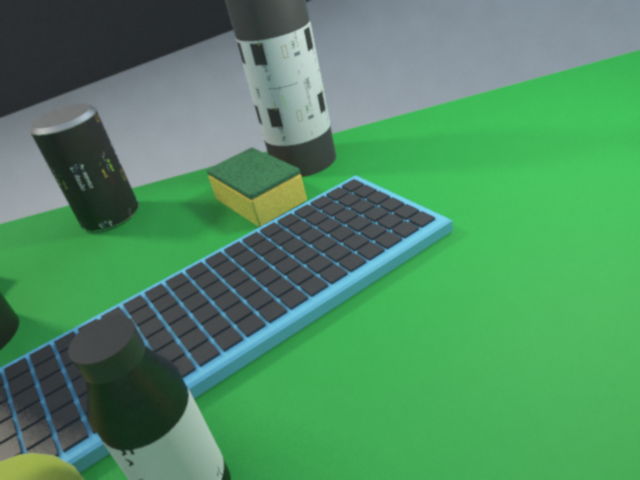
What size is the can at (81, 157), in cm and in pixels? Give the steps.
True size ≈ 13.2 cm
Edge pixels: (57, 109), (116, 227)
Size in the image = √((116 − 57)² + (227 − 109)²) = 132 px
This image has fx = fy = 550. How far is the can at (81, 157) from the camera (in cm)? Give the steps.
Distance = focal length × true size ÷ size in the image = 550 × 13.2 ÷ 132 = 55.0 cm
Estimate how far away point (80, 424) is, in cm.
35.0
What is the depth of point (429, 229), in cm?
45.2
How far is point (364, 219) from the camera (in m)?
0.48
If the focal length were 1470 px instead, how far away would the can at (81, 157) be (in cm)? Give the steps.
Distance = focal length × true size ÷ size in the image = 1470 × 13.2 ÷ 132 = 147.0 cm
